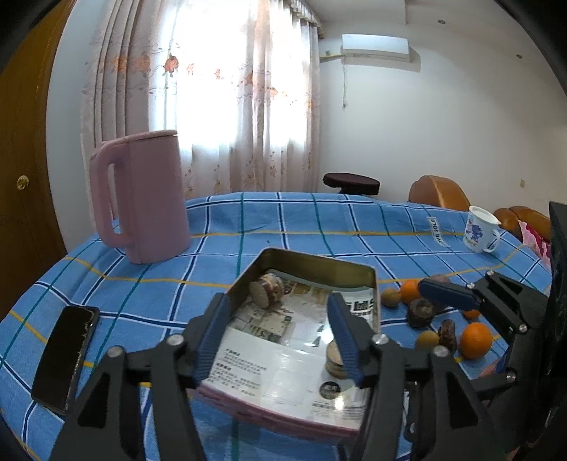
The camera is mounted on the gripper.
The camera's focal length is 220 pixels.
Compute the depth of the surface at (244, 387) in camera coordinates. Answer in meters.
Answer: The surface at (244, 387) is at a depth of 0.15 m.
Is the surface at (328, 214) nearer the camera than the surface at (382, 112) is?
Answer: yes
Estimate, in the real 3D scene, the distance from the surface at (412, 200) to the surface at (328, 214). Answer in meters.
Answer: Taking depth into account, the surface at (412, 200) and the surface at (328, 214) are 1.90 m apart.
How far apart are the surface at (334, 190) and the surface at (382, 112) in real space, point to point? Answer in meters.
Answer: Between the surface at (334, 190) and the surface at (382, 112), the distance is 1.15 m.
